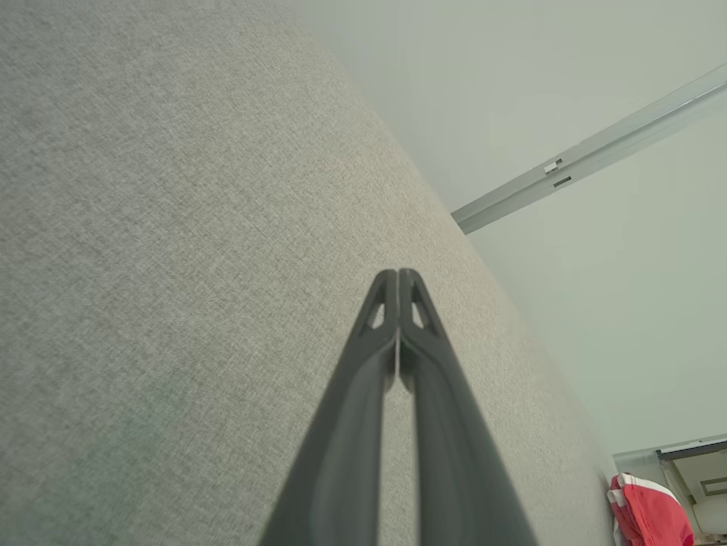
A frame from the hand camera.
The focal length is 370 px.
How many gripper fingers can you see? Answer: Two gripper fingers are visible.
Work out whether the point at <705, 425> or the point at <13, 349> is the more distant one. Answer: Probably the point at <705, 425>.
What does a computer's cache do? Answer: It keeps recently or often used data close at hand so that it can be fetched more quickly.
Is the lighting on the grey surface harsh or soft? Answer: The lighting is soft and fairly even, with no harsh shadows.
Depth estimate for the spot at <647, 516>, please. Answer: Estimated at 426 millimeters.
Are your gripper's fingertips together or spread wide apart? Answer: Together, or nearly so
